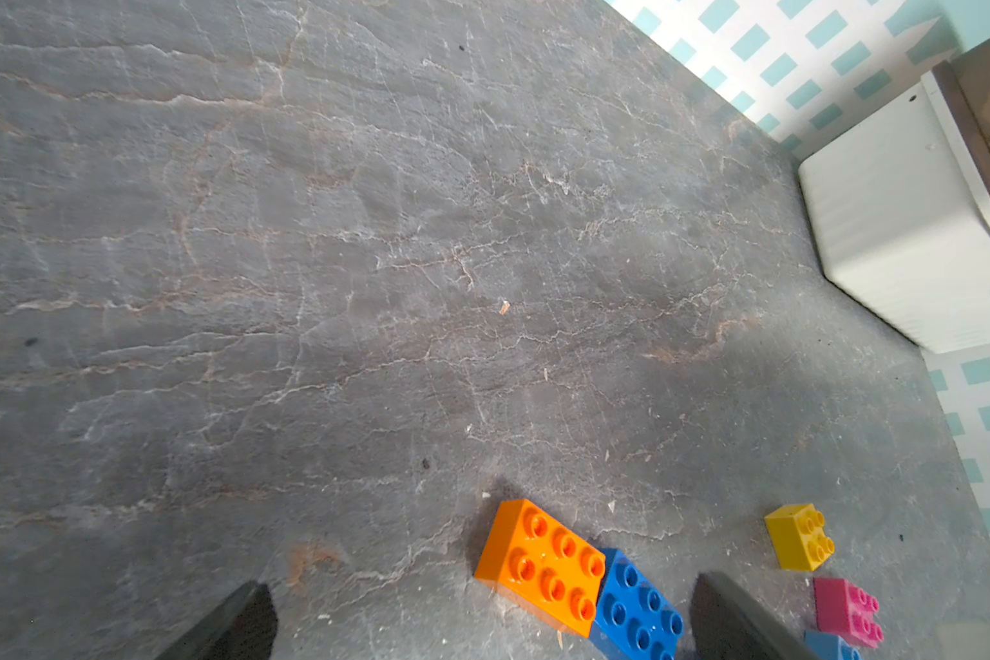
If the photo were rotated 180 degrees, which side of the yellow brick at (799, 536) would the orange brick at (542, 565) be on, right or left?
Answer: Right
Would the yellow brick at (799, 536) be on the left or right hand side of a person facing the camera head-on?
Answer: Left
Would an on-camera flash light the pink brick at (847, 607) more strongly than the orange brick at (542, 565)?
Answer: No
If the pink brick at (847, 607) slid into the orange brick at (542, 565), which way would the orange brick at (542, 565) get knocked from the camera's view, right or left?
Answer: Left
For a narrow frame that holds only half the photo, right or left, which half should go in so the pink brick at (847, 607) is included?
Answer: Right
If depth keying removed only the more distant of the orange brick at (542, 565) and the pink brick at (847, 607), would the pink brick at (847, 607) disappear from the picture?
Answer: Yes
